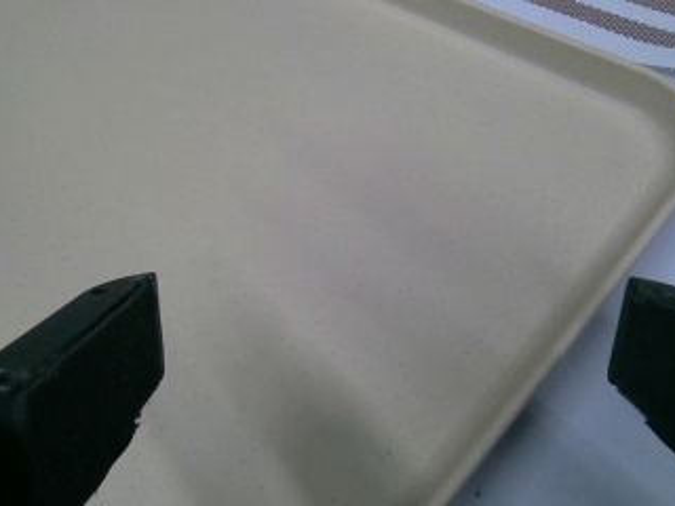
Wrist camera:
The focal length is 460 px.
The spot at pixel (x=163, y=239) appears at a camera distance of 15.9 cm.
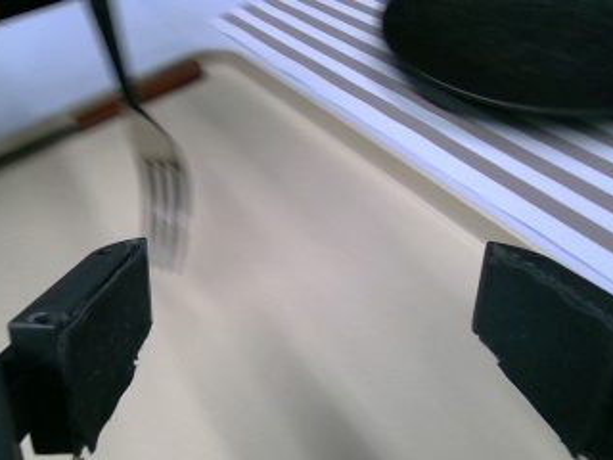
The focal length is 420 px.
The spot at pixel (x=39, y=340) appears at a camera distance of 5.8 cm.
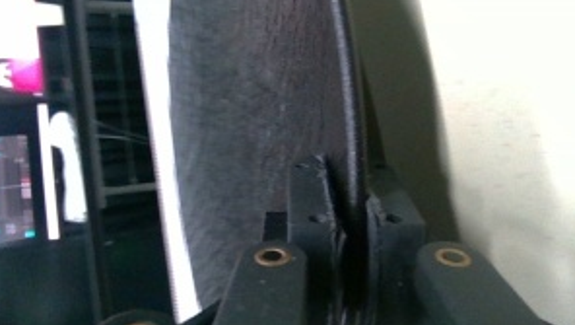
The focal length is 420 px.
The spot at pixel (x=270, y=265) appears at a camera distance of 7.1 cm.
